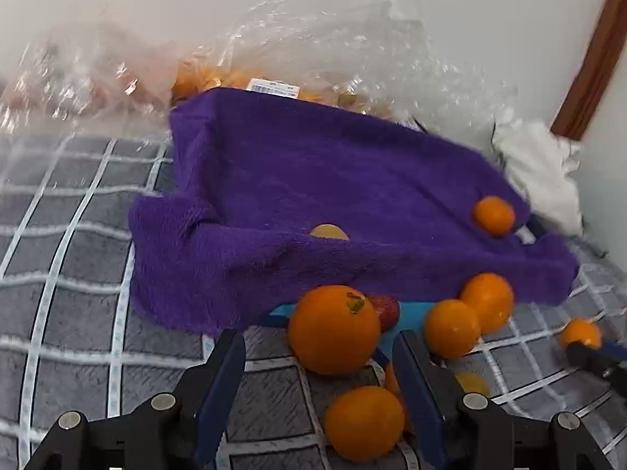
**What's the actual width across the big orange, in centimeters? Return JSON.**
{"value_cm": 4.2}

**Camera distance of the big orange, in centimeters? Return JSON.**
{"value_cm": 13.7}

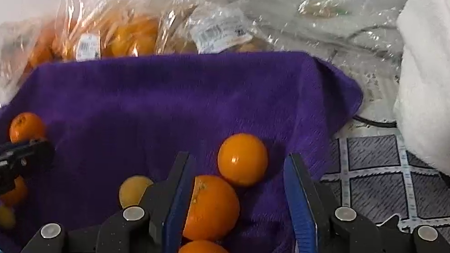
**What's the actual width across the orange, in centimeters? Return JSON.**
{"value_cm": 3.3}

**Camera distance of the orange, in centimeters? Return JSON.**
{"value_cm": 16.7}

